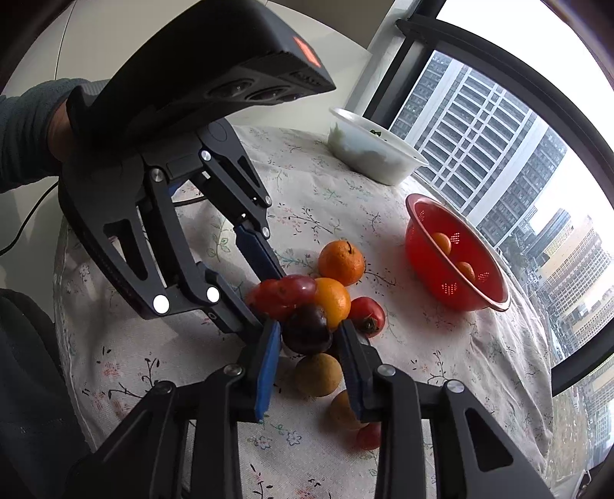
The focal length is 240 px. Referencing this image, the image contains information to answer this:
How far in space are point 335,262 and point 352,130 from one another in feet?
0.975

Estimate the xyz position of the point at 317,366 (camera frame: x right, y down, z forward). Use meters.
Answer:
(0.005, 0.057, 0.124)

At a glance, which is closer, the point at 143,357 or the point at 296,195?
the point at 143,357

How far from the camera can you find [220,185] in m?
0.115

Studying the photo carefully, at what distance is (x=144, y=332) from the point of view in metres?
0.108

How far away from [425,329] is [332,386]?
13.4 cm

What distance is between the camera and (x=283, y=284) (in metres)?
0.129

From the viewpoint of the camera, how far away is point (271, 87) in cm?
6.4

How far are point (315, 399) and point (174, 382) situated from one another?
8.5cm

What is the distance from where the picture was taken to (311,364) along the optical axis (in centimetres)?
12.5

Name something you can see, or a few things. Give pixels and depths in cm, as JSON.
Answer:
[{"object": "white tub", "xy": [374, 156], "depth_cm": 37.4}, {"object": "dark plum", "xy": [307, 329], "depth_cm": 12.0}]

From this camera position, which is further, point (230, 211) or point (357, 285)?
point (357, 285)

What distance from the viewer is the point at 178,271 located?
83 millimetres

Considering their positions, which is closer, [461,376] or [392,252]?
[461,376]

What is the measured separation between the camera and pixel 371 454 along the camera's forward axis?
110 millimetres

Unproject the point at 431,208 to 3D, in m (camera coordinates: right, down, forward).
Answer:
(0.185, -0.085, 0.313)

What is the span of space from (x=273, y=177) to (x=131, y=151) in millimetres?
209

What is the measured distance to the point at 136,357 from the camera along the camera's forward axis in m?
0.096
